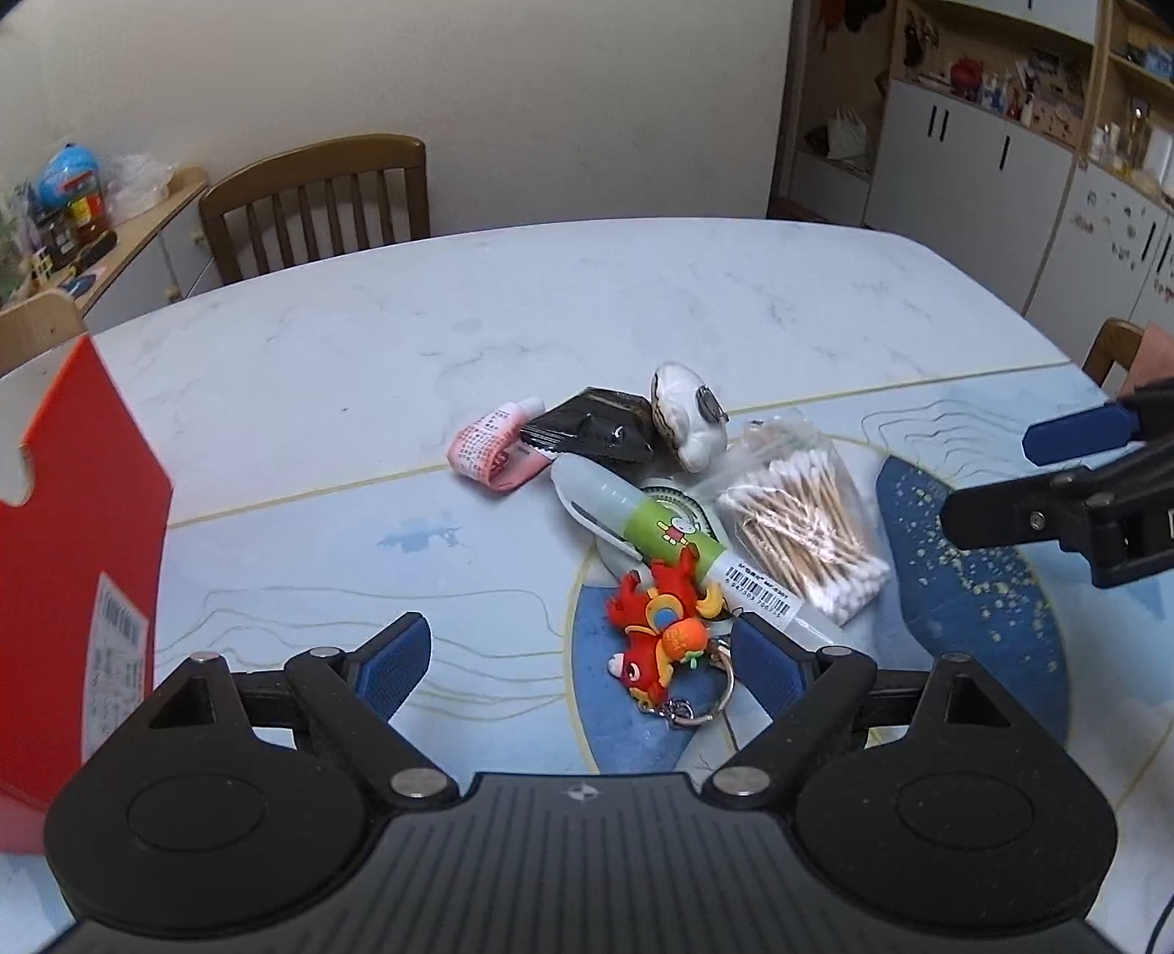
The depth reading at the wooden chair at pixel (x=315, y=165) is 800 millimetres.
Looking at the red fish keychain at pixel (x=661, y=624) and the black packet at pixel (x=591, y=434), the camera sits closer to the red fish keychain.
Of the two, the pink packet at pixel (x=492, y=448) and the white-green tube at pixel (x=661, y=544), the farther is the pink packet.
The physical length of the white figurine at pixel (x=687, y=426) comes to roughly 50 millimetres.
